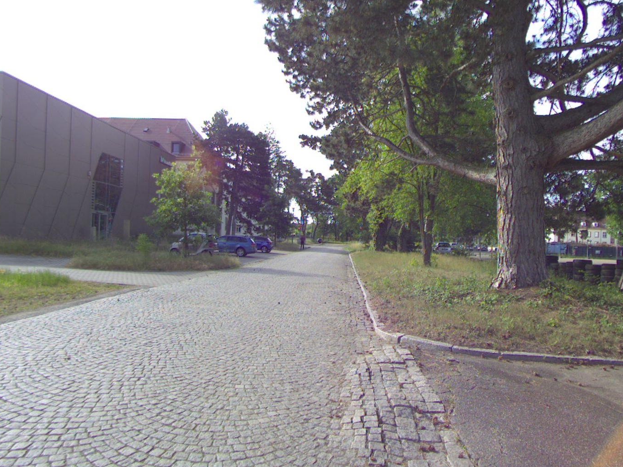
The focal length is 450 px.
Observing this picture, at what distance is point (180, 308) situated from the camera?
856 cm

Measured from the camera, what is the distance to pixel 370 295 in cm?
1092

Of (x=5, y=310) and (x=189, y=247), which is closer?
(x=5, y=310)

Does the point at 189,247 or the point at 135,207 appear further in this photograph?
the point at 135,207

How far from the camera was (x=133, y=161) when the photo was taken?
4336 cm

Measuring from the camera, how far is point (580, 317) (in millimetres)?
7154

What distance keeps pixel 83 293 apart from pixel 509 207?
9.38 metres

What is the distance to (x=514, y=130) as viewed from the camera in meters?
9.45

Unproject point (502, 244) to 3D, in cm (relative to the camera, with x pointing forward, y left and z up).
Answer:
(955, -401, -22)

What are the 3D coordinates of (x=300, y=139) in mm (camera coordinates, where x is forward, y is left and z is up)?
(38070, 960, 7629)

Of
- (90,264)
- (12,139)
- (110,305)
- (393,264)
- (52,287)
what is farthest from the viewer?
(12,139)

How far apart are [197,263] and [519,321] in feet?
48.1

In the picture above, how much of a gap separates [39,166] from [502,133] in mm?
30324

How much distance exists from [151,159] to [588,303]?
1820 inches

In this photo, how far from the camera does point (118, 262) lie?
55.9ft

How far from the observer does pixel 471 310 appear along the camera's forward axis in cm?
715

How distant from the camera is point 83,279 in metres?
12.6

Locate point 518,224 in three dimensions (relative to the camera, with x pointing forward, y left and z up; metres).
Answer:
(9.40, -4.30, 0.18)

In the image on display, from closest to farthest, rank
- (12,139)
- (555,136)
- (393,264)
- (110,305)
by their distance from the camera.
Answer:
(110,305), (555,136), (393,264), (12,139)

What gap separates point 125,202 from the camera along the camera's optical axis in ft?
139

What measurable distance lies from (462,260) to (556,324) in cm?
1647

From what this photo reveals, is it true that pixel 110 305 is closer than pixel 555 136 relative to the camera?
Yes

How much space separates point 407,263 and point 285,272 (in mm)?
5518
